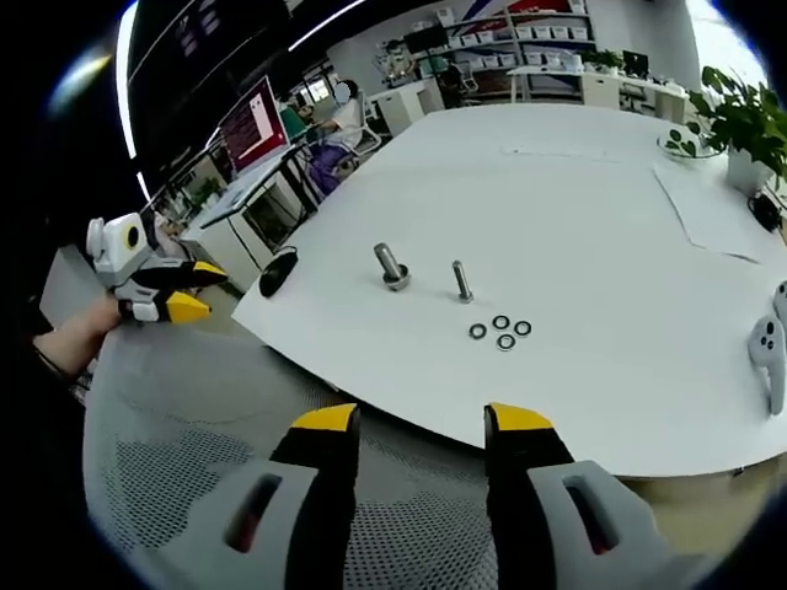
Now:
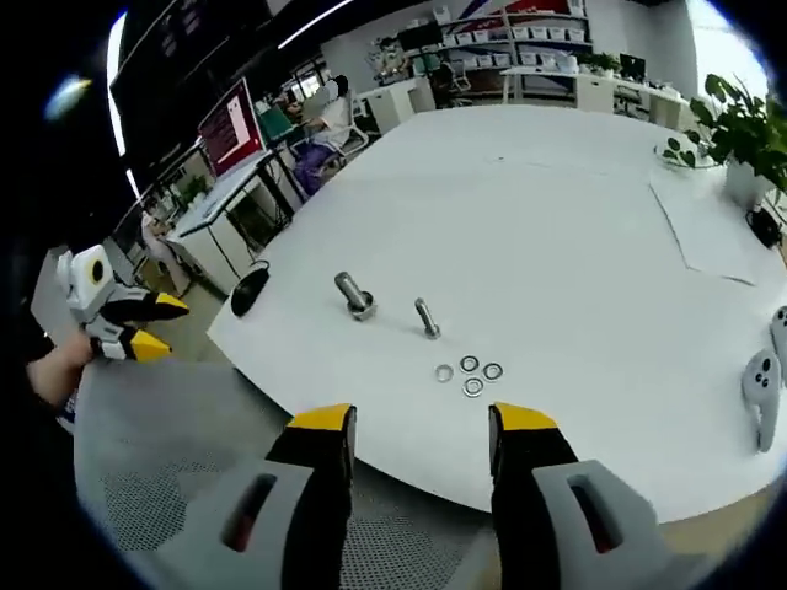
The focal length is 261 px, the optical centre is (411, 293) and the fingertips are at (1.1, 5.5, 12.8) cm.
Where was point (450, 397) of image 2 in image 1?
[483, 353]
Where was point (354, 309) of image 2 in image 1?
[389, 279]
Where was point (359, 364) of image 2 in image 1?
[395, 329]
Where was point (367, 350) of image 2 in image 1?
[400, 318]
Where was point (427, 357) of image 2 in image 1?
[460, 318]
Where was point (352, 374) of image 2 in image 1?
[387, 338]
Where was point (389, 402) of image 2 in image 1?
[423, 363]
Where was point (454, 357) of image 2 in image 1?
[487, 317]
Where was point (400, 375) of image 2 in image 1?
[435, 336]
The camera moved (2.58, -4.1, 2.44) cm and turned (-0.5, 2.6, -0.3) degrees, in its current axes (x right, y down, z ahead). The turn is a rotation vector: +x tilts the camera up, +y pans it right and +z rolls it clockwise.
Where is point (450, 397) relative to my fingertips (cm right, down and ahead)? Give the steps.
Match in image 1: (483, 353)
Lens distortion: too large to triangulate
Estimated depth ≈ 23.3 cm
Right of the camera ≈ 3.8 cm
Down from the camera ≈ 10.0 cm
From the fingertips = (right, down, depth) - fingertips = (3.8, 10.0, 23.3) - (1.1, 5.5, 12.8) = (2.7, 4.5, 10.5) cm
Between the fingers? no
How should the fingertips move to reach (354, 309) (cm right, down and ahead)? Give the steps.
Match in image 1: (389, 279)
Lens distortion: small
Corrected for the turn = (389, 279) rotated by (0.5, -2.6, 0.3) degrees = (377, 276)
Parallax in y = 276 - 309 = -33 px
Pixels from centre = 276 - 293 = -17 px
Depth = (focal length * move down - pixels from centre * move ahead) / parallax = (261 * (-4.1) - (-17) * 2.44) / (-33) = (-1070.1 - (-41.48)) / (-33) = -1028.62 / (-33) = 31.2 cm
Right of the camera = (x - centre x) * depth / focal length = (354 - 411) * 31.2 / 261 = -6.8 cm
Down from the camera = (y - centre y) * depth / focal length = (309 - 293) * 31.2 / 261 = 1.9 cm
From the fingertips = (right, down, depth) - fingertips = (-6.8, 1.9, 31.2) - (1.1, 5.5, 12.8) = (-7.9, -3.6, 18.4) cm
Between the fingers? no
